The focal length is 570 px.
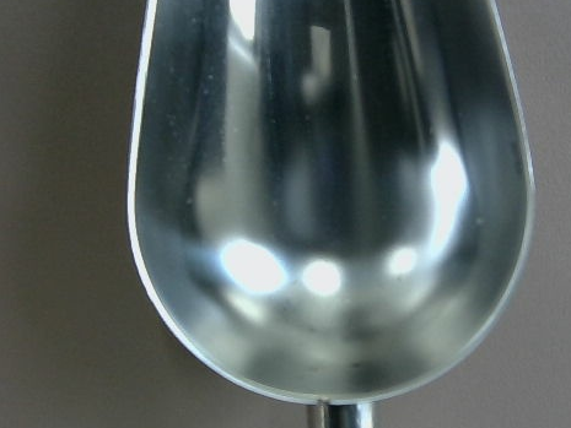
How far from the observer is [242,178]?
14.9 cm

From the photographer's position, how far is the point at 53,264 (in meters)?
0.18

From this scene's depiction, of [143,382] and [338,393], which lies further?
[143,382]

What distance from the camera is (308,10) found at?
14.6cm

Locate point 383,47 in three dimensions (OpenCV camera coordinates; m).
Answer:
(0.025, -0.043, 0.146)

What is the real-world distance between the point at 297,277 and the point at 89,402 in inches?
3.44

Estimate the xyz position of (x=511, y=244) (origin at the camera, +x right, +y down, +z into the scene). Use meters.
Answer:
(0.055, 0.008, 0.136)

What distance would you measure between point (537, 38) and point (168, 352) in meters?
0.15

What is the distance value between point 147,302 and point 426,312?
0.290 feet

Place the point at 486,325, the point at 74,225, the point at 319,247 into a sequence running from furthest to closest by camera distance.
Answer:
1. the point at 74,225
2. the point at 319,247
3. the point at 486,325

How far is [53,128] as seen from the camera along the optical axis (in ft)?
0.57

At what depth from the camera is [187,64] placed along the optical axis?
0.14m

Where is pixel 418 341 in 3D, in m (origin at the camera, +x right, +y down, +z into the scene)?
(0.033, 0.032, 0.140)

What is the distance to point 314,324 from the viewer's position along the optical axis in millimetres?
150

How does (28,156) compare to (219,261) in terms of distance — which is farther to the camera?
(28,156)

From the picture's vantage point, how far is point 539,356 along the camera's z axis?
181 millimetres

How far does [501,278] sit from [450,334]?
0.02m

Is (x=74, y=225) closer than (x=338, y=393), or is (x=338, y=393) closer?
(x=338, y=393)

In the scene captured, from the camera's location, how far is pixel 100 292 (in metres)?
0.18

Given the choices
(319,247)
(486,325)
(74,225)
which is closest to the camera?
(486,325)

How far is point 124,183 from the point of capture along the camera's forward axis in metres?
0.18

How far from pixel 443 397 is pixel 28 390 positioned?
0.446ft
